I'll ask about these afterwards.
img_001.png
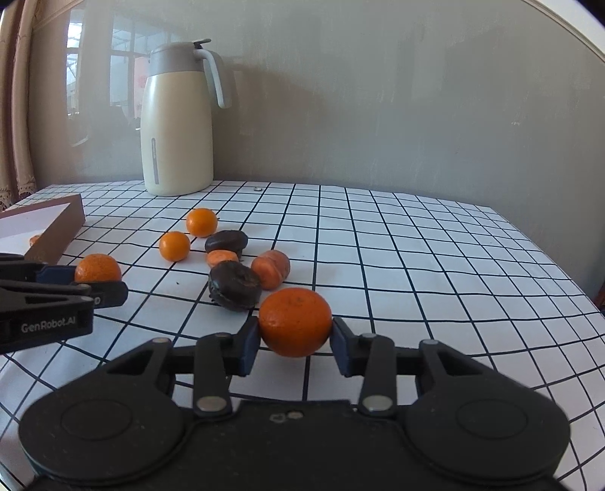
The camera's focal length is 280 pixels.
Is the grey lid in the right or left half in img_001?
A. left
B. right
A
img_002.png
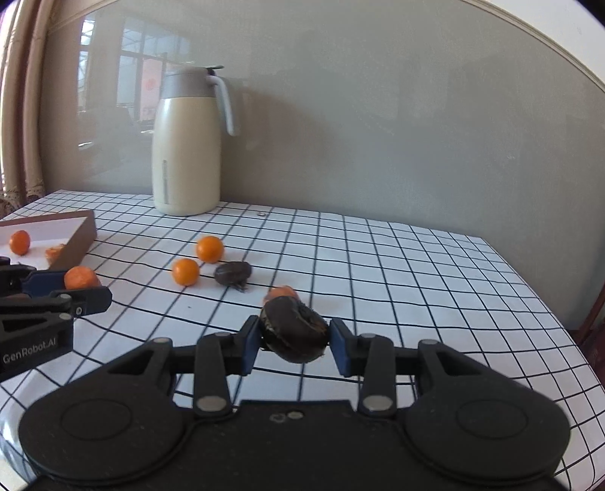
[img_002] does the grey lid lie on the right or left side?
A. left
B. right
A
